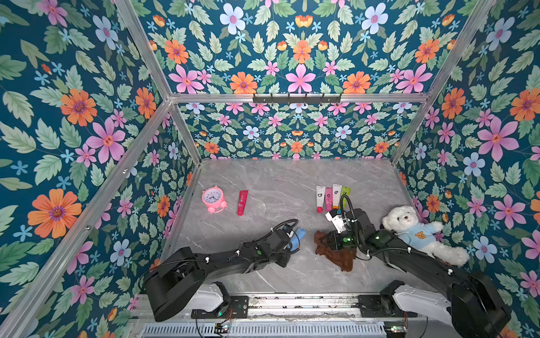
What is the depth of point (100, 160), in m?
0.63
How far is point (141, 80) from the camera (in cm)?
79.8
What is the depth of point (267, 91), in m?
0.94
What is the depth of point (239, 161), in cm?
122.8
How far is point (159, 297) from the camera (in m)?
0.42
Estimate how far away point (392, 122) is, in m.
1.07
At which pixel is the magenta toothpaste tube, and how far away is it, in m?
(243, 195), 1.055 m
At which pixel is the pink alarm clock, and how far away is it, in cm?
(213, 197), 102.6 cm
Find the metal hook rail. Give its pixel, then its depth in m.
(271, 99), 0.932 m
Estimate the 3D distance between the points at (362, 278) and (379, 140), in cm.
73.2
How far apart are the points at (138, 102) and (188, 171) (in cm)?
45.2
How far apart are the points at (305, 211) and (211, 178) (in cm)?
55.5
